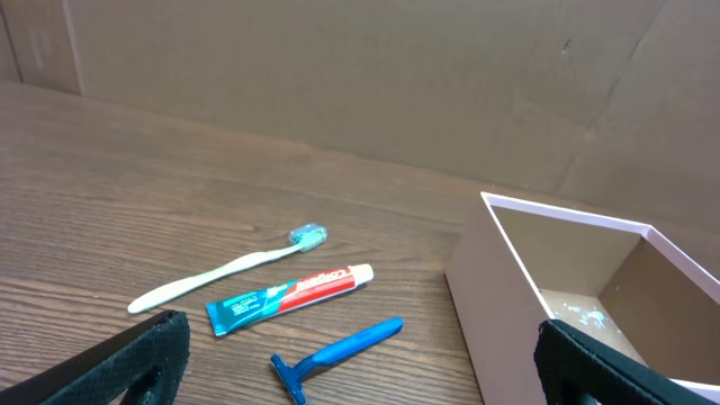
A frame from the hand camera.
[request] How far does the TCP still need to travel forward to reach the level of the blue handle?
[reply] 0.148 m
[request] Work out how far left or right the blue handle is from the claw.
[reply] 0.014 m right
